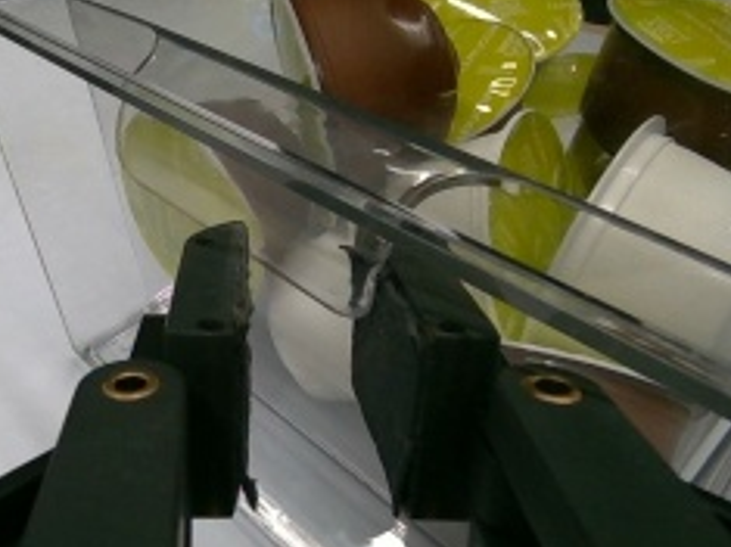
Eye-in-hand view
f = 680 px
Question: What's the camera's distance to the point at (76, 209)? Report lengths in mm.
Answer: 159

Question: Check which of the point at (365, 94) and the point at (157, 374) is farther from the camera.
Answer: point at (365, 94)

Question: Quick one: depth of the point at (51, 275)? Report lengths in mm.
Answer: 172

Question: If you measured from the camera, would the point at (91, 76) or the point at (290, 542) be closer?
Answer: point at (91, 76)

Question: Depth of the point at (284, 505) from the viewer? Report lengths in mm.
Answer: 169

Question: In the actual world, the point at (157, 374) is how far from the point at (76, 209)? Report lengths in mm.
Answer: 105

